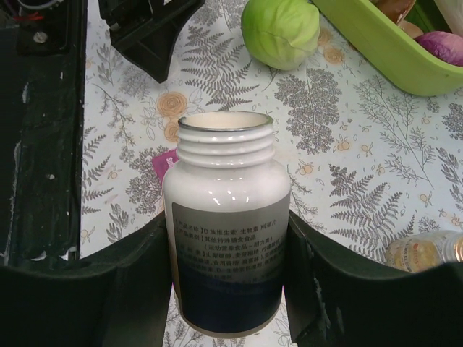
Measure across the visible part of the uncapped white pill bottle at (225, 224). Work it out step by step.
Real span ≈ 4.5 cm
Edge pixels: (166, 224), (287, 224)
Span in the image = 287 − 166 = 121 px
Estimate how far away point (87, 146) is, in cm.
34.8
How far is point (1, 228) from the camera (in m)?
0.313
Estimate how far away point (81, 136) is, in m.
0.358
